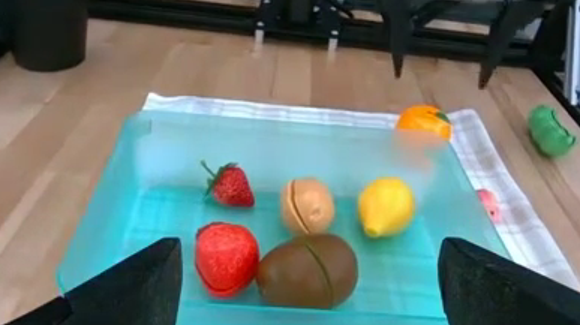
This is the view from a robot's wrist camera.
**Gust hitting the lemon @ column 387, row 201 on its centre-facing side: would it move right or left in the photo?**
right

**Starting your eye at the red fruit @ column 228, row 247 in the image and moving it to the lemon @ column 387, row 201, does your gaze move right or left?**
right

